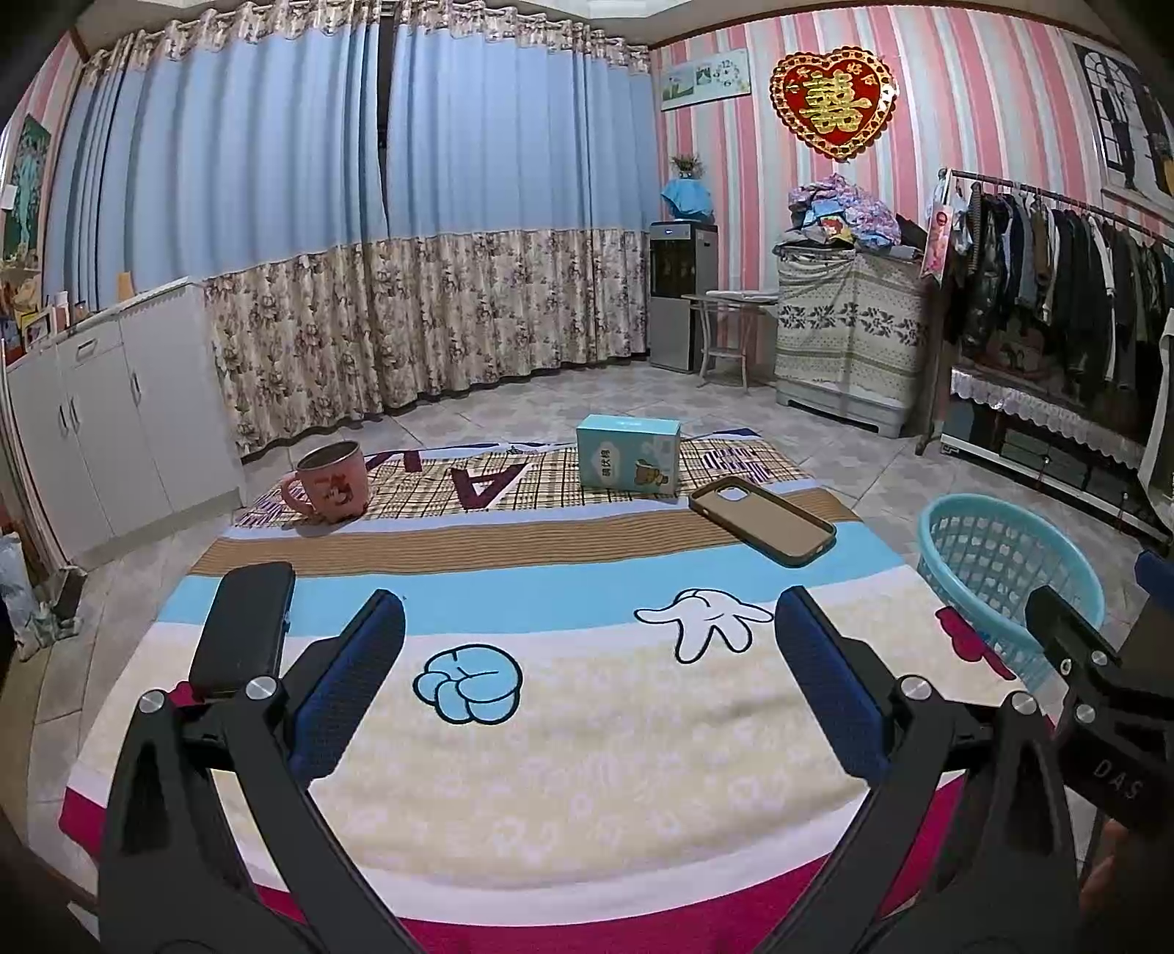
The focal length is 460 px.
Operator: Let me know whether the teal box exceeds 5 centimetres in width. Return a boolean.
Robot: true
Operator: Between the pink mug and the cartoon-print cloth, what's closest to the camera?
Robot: cartoon-print cloth
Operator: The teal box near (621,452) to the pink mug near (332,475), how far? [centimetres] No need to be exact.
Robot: 31
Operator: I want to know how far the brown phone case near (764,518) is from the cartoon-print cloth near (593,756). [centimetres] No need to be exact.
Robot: 29
